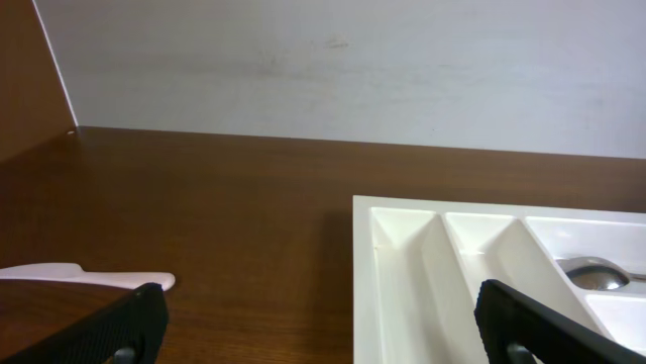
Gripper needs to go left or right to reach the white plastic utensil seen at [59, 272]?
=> Left, that's it.
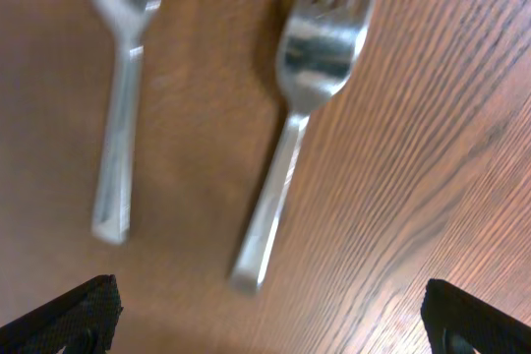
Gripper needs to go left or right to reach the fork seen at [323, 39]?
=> Right, that's it.
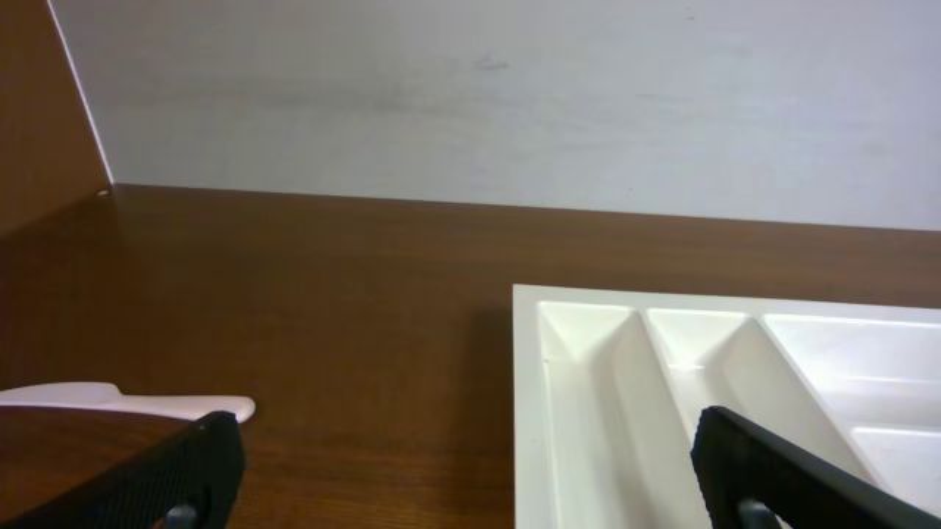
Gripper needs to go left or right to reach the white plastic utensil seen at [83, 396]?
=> Left, that's it.
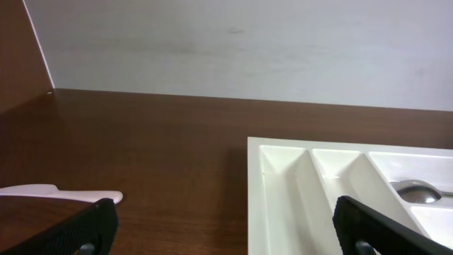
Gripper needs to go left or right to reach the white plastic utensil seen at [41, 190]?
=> Left, that's it.
